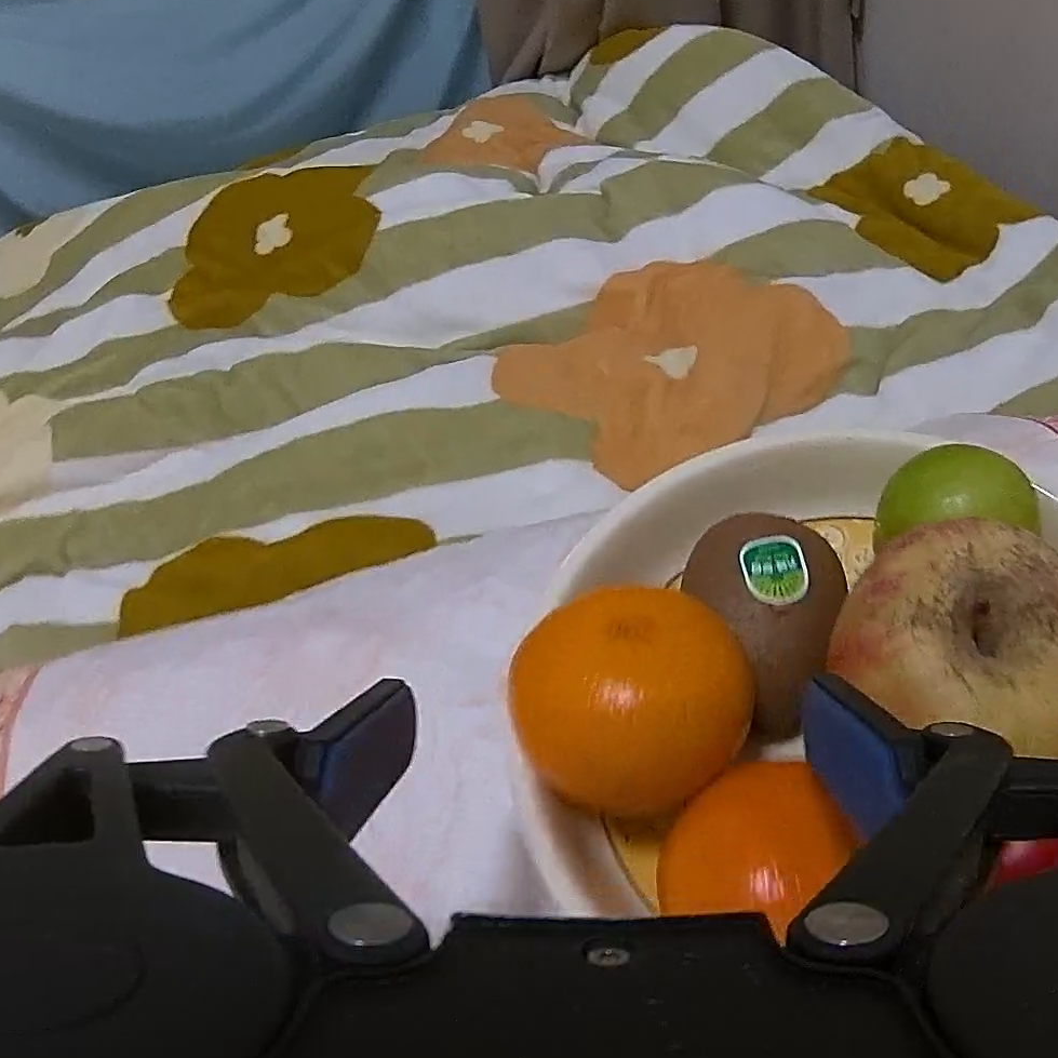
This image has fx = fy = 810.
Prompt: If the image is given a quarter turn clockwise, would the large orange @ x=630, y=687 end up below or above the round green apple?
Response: above

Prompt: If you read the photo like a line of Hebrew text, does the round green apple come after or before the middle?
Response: before

